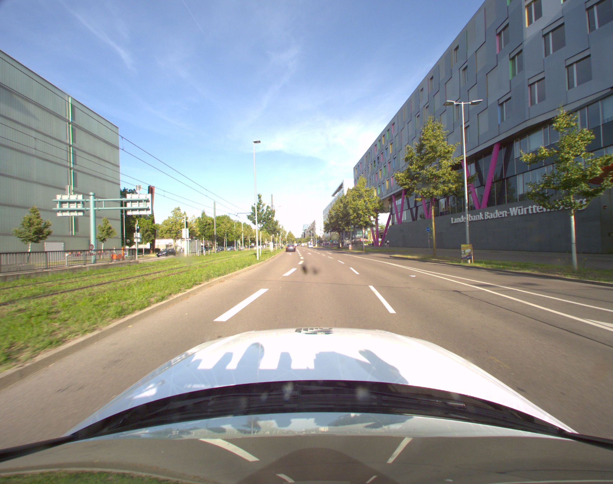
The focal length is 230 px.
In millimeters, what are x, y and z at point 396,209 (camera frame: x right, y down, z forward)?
(18917, -6791, 50350)

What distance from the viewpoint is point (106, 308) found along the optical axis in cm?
503

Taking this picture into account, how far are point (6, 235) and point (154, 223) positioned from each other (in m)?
28.6

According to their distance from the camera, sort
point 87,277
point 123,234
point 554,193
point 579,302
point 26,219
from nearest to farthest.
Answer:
point 579,302, point 554,193, point 87,277, point 26,219, point 123,234

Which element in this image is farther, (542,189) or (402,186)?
(402,186)

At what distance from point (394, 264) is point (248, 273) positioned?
934cm

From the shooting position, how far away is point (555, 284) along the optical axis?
7.55 metres

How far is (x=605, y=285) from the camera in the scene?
716cm

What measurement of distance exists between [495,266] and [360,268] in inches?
273

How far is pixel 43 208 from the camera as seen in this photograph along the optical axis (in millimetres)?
32683

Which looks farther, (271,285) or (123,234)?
(123,234)

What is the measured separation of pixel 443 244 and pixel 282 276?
3253 cm

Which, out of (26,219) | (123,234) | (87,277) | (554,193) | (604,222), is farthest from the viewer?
(123,234)

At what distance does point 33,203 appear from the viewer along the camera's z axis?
31.4 metres

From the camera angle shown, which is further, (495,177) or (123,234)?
(123,234)

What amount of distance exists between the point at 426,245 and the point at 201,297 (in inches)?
1565

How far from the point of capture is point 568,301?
541 cm

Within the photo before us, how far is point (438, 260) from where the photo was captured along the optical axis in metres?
16.9

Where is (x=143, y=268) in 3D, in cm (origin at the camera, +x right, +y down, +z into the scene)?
(-1138, 187, 1564)

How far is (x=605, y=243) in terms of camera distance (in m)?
16.8

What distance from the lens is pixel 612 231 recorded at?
55.2 feet

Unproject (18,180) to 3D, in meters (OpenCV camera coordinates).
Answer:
(-37.91, -7.76, 29.78)

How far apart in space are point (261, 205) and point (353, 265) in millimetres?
13707
